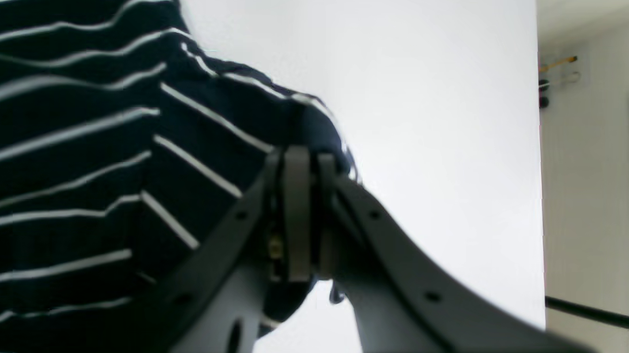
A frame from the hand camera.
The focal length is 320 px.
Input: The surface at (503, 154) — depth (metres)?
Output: Approx. 0.372 metres
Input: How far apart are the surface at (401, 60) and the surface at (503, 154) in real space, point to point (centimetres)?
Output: Approx. 16.9 centimetres
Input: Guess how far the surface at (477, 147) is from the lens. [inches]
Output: Approx. 14.0 inches
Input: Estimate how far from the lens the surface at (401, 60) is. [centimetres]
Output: Approx. 32.1 centimetres
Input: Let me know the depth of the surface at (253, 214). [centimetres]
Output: Approx. 8.4 centimetres
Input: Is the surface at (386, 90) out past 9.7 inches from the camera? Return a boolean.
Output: True
